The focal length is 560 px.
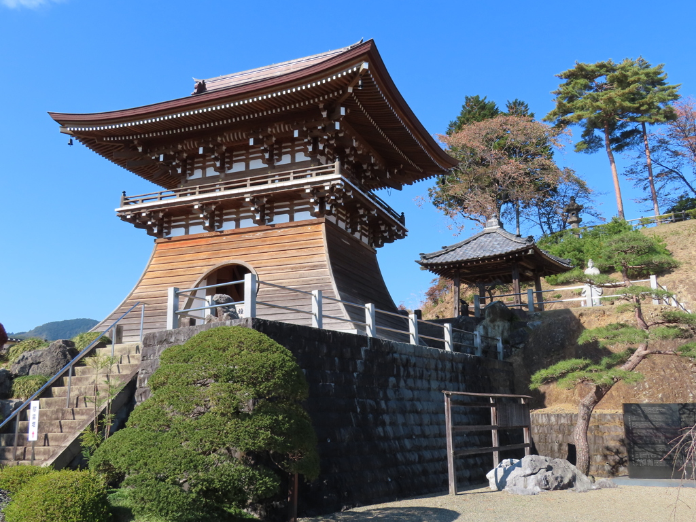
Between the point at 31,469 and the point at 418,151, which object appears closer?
the point at 31,469

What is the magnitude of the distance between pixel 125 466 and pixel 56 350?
22.5 feet

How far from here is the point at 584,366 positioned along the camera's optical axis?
1303 cm

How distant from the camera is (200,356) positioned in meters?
7.21

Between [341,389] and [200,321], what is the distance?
536 cm

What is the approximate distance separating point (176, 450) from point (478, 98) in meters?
35.5

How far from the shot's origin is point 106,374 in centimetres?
1034

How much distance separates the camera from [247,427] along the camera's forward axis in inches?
266

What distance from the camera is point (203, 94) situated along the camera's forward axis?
13.5 m

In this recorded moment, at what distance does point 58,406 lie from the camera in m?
9.81

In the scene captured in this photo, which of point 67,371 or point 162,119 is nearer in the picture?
point 67,371

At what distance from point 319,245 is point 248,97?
12.8 feet

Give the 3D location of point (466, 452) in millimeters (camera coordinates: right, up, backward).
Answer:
(2296, -3704, -10914)

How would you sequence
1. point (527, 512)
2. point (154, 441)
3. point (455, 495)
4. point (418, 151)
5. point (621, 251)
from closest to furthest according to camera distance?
point (154, 441)
point (527, 512)
point (455, 495)
point (621, 251)
point (418, 151)

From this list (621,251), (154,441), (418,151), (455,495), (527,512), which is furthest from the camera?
(418,151)

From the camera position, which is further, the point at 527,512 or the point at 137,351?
the point at 137,351

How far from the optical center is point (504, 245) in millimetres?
19172

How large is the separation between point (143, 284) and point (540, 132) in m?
26.1

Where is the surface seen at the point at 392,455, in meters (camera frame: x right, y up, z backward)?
(0.84, -3.65, -10.61)

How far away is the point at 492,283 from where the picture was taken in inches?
930

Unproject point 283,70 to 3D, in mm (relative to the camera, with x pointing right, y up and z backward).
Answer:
(-1989, 5843, -17281)

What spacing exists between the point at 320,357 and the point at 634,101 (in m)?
35.8

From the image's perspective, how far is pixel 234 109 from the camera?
45.2 ft
